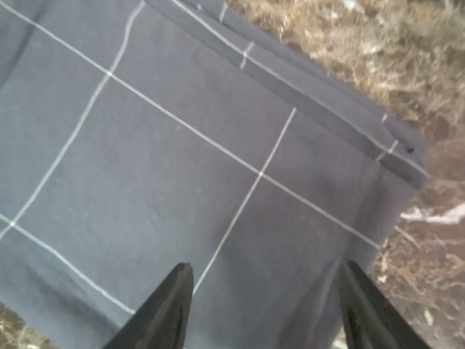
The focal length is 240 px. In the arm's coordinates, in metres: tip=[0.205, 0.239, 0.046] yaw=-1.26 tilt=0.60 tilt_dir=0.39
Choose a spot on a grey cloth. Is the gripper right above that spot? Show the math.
Grey cloth: at (140, 140)
Spot straight below the gripper: (267, 251)
Offset right in the picture ~ -0.068 m
Offset up in the picture ~ 0.056 m
Picture right, in the arm's axes = (cos(yaw), sin(yaw)) = (cos(-1.26), sin(-1.26)) = (0.306, -0.952)
Picture up, in the arm's axes = (-sin(yaw), cos(yaw)) = (0.952, 0.306)
Move = offset right * picture right + offset up * picture up = -0.068 * (0.306, -0.952) + 0.056 * (0.952, 0.306) = (0.033, 0.082) m
Target = tip + move = (0.205, 0.239) + (0.033, 0.082) = (0.238, 0.321) m
Length of the move = sqrt(0.033**2 + 0.082**2) = 0.088 m
Lined up (within 0.02 m)? 0.088 >= 0.02, so no
